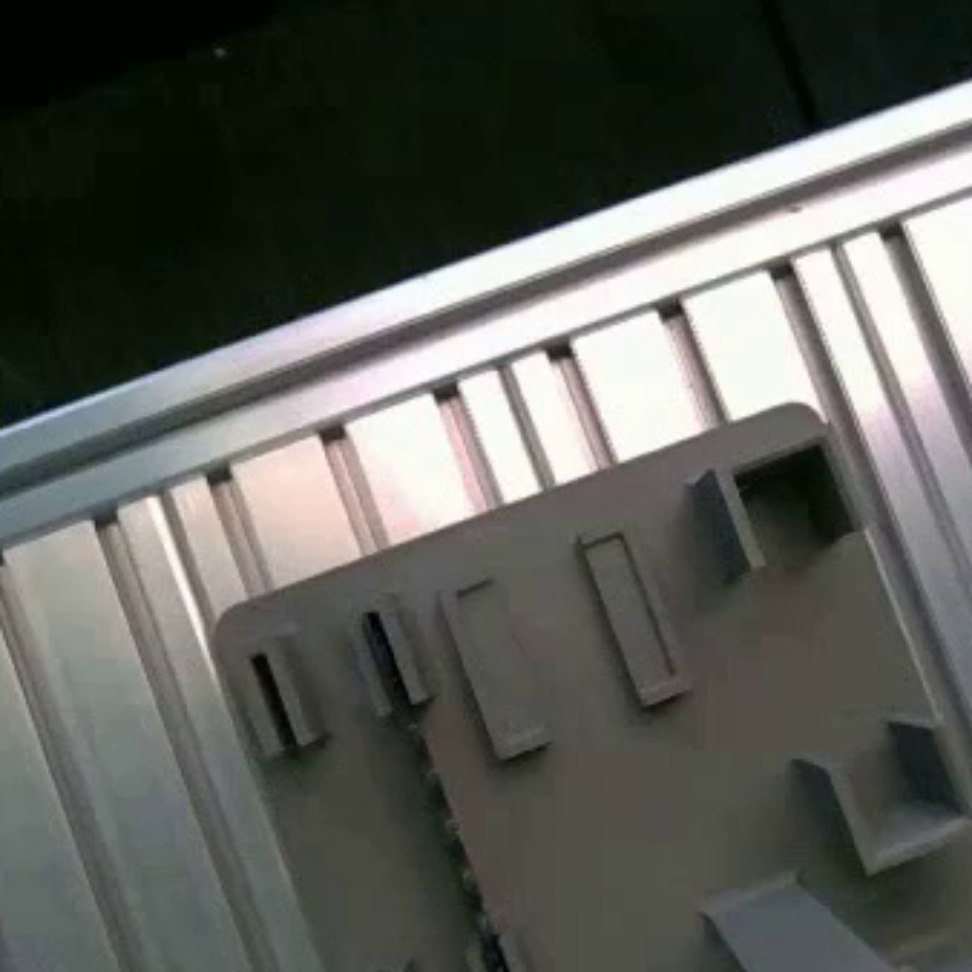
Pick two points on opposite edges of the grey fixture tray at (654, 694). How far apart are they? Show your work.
Real size: about 20.2 cm
Opposite edges: (328, 962), (935, 739)
Apparent size = sqrt((935 - 328)^2 + (962 - 739)^2) = 647 px
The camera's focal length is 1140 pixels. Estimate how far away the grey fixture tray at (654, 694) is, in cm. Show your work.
Depth = focal length * real size / apparent size = 1140 * 20.2 / 647 = 35.6 cm
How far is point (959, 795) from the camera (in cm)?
33.8
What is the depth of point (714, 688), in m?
0.36
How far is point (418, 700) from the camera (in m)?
0.36
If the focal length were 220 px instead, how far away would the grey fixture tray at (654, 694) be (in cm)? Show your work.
Depth = focal length * real size / apparent size = 220 * 20.2 / 647 = 6.9 cm
